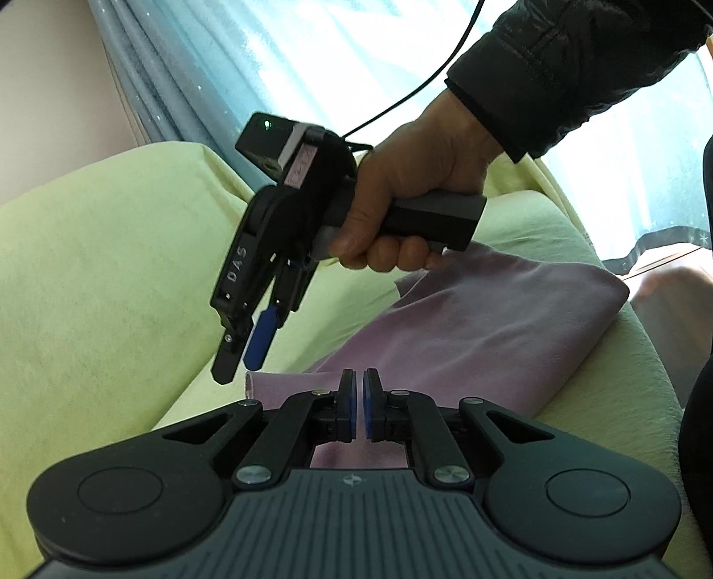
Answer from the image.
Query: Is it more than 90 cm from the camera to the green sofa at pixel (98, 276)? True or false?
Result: false
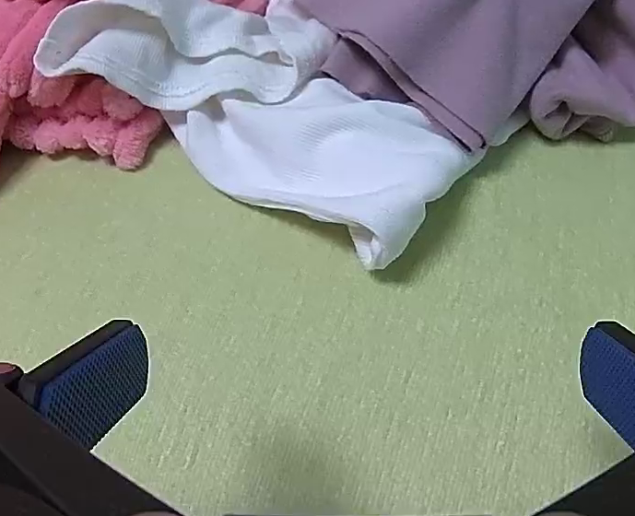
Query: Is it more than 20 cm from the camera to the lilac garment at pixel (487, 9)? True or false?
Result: true
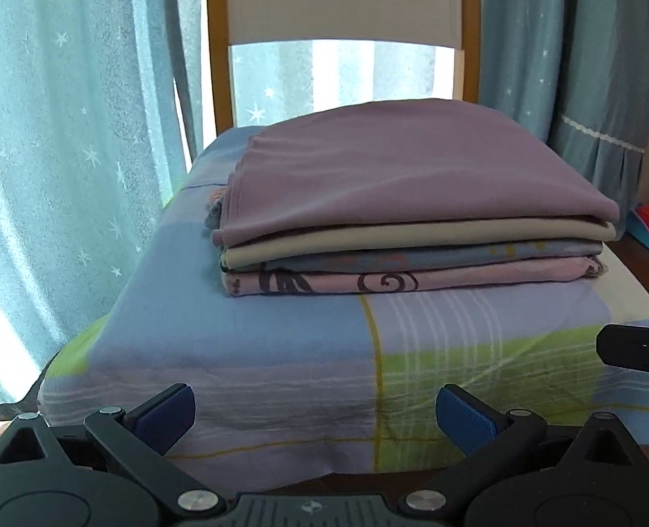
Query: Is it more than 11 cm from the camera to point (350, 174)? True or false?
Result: true
